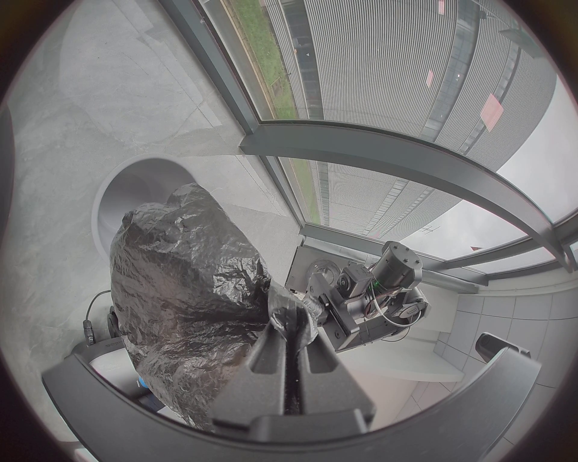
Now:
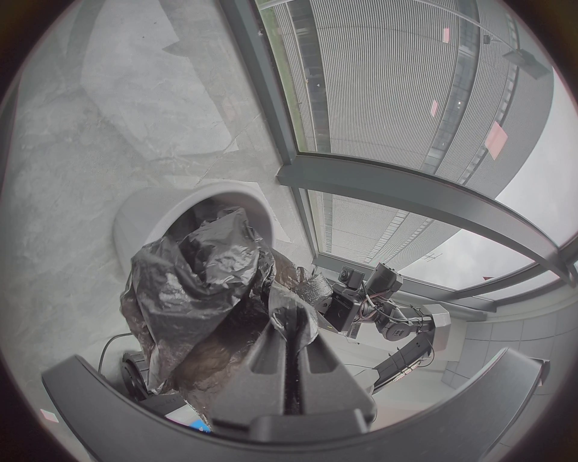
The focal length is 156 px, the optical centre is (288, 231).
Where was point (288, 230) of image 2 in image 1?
[262, 199]
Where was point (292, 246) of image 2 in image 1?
[270, 215]
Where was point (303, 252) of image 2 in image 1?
[285, 222]
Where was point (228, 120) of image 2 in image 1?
[179, 103]
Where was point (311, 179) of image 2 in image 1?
[268, 146]
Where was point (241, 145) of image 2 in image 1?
[195, 122]
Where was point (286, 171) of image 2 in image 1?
[249, 141]
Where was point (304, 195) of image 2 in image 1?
[275, 163]
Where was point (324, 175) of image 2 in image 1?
[280, 140]
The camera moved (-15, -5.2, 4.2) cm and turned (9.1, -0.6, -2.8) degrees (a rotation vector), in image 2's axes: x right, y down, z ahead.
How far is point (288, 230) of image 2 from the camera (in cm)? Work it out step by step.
In image 1: (262, 199)
Lens distortion: small
With the camera's turn undone = (262, 199) rotated by (-9.1, 0.6, 2.8) degrees = (265, 223)
Parallax in x = 265 - 288 = -23 px
Pixels from centre = 265 - 288 = -23 px
Depth = (focal length * move right - pixels from centre * move ahead) / parallax = (156 * (-15) - (-23) * 4.2) / (-23) = (-2340 - (-96.6)) / (-23) = -2243.4 / (-23) = 97.5 cm
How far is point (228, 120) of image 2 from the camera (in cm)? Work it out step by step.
In image 1: (179, 103)
Lens distortion: too large to triangulate
Depth by eye ~ 35.5 cm
